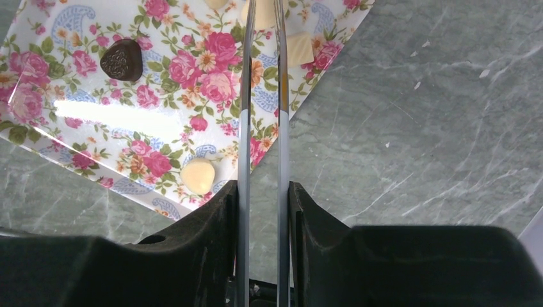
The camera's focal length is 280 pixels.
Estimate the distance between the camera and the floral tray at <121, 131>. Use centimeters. 25.1
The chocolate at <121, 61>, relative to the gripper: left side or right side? left
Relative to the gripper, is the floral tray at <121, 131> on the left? Yes.
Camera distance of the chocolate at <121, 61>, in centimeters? 21.8
